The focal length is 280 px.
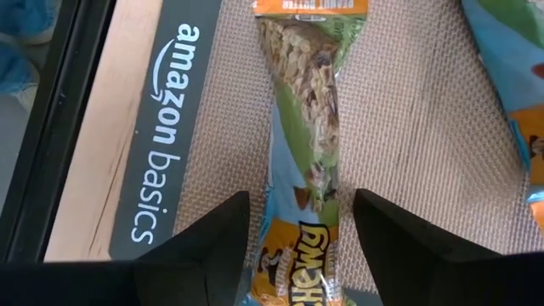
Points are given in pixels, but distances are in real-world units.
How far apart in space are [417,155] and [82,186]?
13.8 cm

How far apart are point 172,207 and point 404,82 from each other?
0.11m

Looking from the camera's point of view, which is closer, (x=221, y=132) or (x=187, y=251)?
(x=187, y=251)

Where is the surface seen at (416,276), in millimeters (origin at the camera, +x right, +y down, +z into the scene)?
(34, 30, 66)

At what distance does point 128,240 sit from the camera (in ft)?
0.36

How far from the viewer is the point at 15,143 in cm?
11.1

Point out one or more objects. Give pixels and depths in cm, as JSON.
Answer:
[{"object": "granola bar", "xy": [308, 161], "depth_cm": 9.1}]

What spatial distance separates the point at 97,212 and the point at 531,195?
16.8 centimetres

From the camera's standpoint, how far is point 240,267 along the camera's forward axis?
9.0cm

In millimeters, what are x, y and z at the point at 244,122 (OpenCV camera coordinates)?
(-13, -13, 114)

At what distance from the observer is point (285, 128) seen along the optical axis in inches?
3.72

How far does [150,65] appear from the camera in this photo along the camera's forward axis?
11.4cm

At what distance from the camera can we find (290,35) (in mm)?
95

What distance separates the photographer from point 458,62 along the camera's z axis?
11.4 centimetres

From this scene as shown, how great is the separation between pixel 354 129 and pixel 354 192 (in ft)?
0.08

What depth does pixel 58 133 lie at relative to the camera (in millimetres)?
111

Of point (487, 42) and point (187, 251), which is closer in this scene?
point (187, 251)
